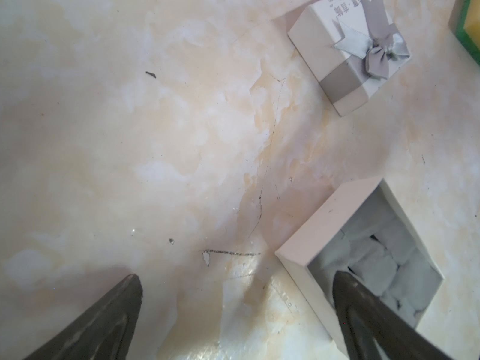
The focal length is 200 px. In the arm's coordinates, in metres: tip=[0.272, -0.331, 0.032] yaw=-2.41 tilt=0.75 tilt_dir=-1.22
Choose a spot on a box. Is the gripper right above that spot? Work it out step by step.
Box: at (325, 20)
Going straight down, the gripper lands at: (224, 275)
Offset right in the image ≈ 0.064 m
Offset up in the image ≈ 0.154 m
Image right, in the arm's axes = (cos(yaw), sin(yaw)) = (cos(-2.41), sin(-2.41)) = (-0.744, -0.668)
Image up, in the arm's axes = (-sin(yaw), cos(yaw)) = (0.668, -0.744)
Move = offset right * image right + offset up * image up = 0.064 * (-0.744, -0.668) + 0.154 * (0.668, -0.744) = (0.055, -0.157) m
Goal = tip + move = (0.272, -0.331) + (0.055, -0.157) = (0.327, -0.488) m
Distance to move = sqrt(0.055^2 + (-0.157)^2) = 0.166 m
Lined up (within 0.02 m)? 0.166 >= 0.02, so no
